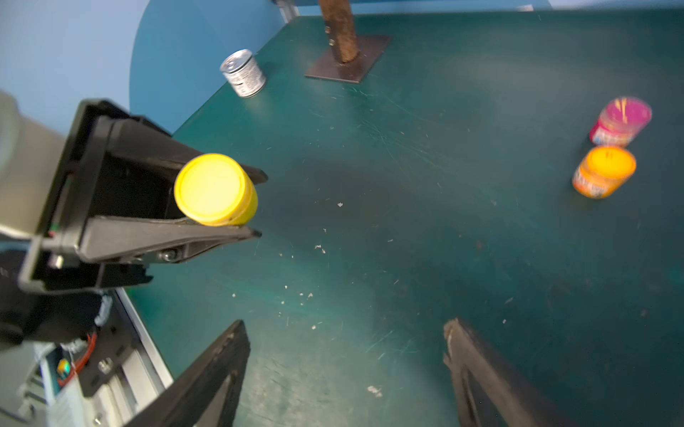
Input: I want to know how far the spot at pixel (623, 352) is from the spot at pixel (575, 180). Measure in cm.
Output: 14.9 centimetres
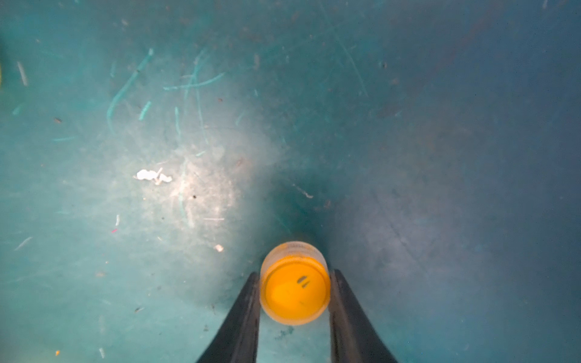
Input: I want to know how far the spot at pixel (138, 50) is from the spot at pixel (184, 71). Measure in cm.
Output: 1.9 centimetres
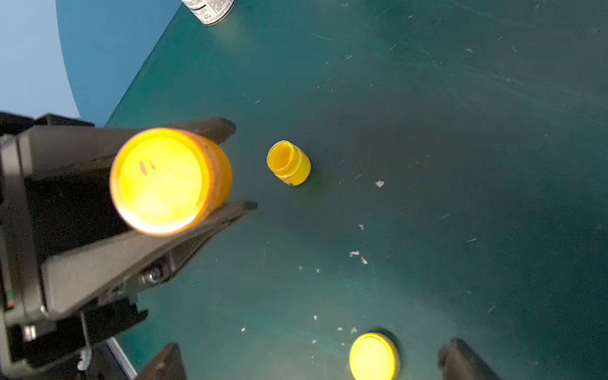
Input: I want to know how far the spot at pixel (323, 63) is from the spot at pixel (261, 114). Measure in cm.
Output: 9.0 centimetres
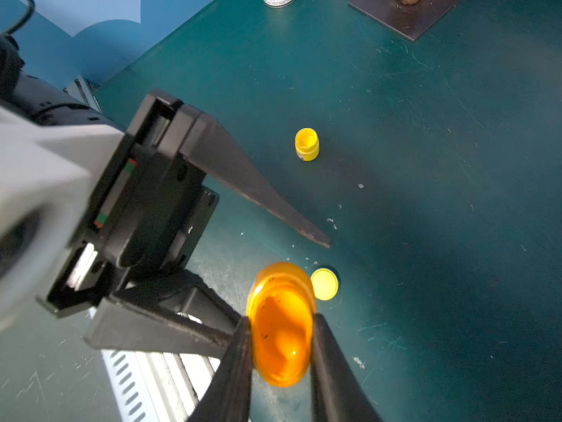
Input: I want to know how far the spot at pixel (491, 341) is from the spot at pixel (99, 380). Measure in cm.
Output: 45.3 centimetres
